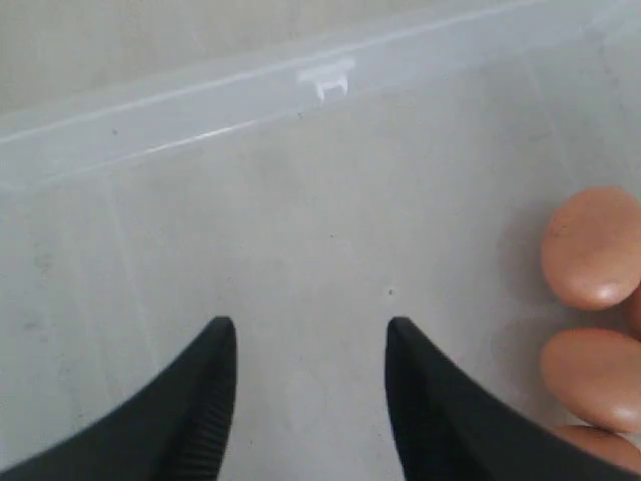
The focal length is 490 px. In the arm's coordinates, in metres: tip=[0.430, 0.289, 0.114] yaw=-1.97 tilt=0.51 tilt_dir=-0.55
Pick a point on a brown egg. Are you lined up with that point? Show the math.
Brown egg: pixel (591, 246)
Going straight down, the gripper lands at: (291, 322)
Error right in the image ≈ 0.122 m
Error up in the image ≈ 0.036 m
Image right, in the arm's axes = (cos(yaw), sin(yaw)) = (cos(-1.97), sin(-1.97)) = (-0.389, -0.921)
Image up, in the arm's axes = (-sin(yaw), cos(yaw)) = (0.921, -0.389)
Move = error right × image right + error up × image up = 0.122 × (-0.389, -0.921) + 0.036 × (0.921, -0.389) = (-0.014, -0.126) m
Target = tip + move = (0.430, 0.289) + (-0.014, -0.126) = (0.416, 0.163) m
Distance to move = √((-0.014)² + (-0.126)²) = 0.127 m
Lined up (within 0.02 m)? 0.127 ≥ 0.02, so no
